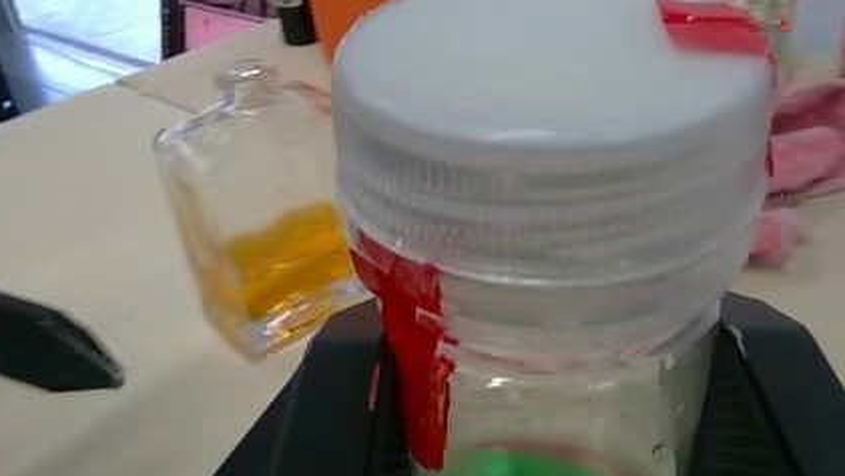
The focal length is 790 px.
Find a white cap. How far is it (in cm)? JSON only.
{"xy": [536, 147], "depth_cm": 5.8}
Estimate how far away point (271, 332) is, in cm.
41.3
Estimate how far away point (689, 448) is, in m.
0.08
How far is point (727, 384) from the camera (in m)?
0.07
